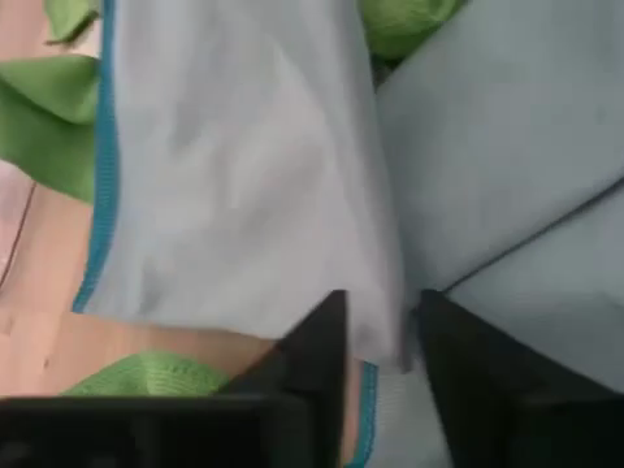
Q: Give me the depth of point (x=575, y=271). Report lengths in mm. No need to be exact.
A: 103 millimetres
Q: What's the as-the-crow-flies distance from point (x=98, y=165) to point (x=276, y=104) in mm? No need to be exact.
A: 103 millimetres
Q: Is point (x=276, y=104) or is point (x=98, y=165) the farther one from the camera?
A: point (x=98, y=165)
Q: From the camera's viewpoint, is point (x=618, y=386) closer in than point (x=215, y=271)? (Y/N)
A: Y
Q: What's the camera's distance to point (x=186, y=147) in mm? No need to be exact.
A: 187 millimetres
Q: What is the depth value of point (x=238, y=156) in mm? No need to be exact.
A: 171 millimetres
